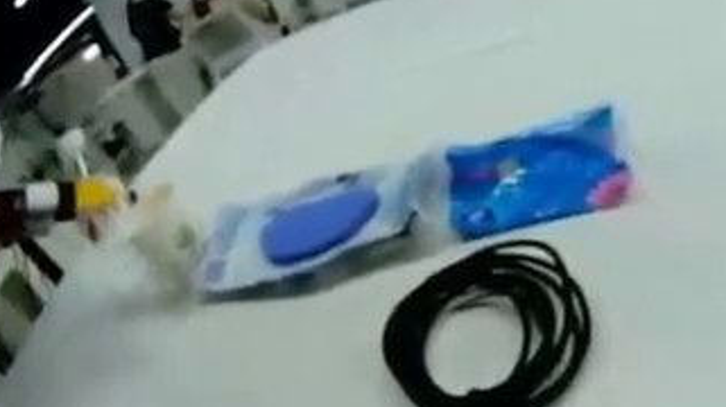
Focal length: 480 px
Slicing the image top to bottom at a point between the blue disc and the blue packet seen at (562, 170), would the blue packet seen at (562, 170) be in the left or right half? right
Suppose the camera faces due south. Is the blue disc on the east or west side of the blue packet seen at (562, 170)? east
